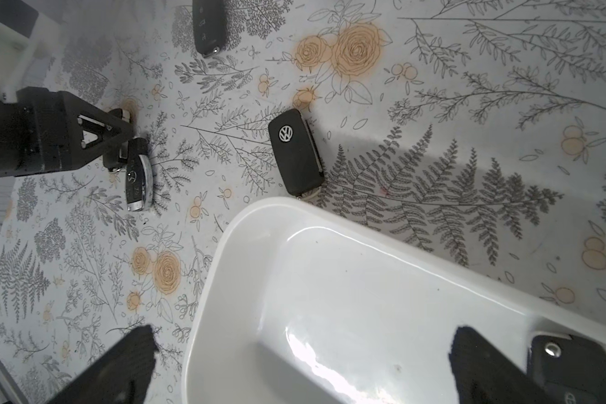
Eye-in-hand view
To grasp the plain black key fob located at (295, 152), the gripper must open about 0.034 m.
End to end, the plain black key fob located at (295, 152) spans about 0.064 m.
The z-distance from the camera to the plain black key fob located at (295, 152) is 0.242 m.
